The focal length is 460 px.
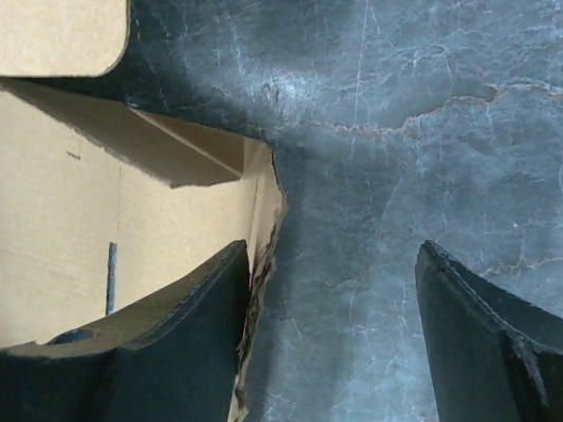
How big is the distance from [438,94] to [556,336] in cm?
9.5

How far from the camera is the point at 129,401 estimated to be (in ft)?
0.220

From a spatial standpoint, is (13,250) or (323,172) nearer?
(323,172)

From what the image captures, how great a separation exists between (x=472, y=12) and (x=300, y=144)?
0.234 ft

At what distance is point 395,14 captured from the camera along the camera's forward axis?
0.465 feet

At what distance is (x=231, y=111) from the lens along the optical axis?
0.566ft

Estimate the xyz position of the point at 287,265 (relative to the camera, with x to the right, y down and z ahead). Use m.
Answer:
(0.003, 0.021, 0.182)

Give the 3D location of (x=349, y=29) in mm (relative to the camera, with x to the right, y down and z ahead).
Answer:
(23, -60, 148)

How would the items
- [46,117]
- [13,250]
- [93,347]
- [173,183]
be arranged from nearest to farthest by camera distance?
[93,347], [173,183], [46,117], [13,250]

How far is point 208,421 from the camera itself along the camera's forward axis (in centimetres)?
10.4

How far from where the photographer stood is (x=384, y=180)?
15.8 cm

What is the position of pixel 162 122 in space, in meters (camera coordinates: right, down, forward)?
(-0.045, -0.035, 0.184)

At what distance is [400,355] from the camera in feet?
0.573

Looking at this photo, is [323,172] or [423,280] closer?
[423,280]

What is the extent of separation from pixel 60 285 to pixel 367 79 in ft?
0.562

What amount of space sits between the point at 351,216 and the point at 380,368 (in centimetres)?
6.3

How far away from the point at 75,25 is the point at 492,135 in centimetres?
11.9

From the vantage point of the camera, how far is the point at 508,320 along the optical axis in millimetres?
79

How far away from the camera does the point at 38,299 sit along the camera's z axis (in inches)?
9.33

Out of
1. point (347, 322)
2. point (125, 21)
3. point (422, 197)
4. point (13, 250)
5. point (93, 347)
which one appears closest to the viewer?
point (93, 347)

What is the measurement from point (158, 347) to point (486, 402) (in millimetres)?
56

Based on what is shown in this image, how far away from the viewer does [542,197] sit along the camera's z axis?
0.459 feet

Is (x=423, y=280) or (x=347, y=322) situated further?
(x=347, y=322)
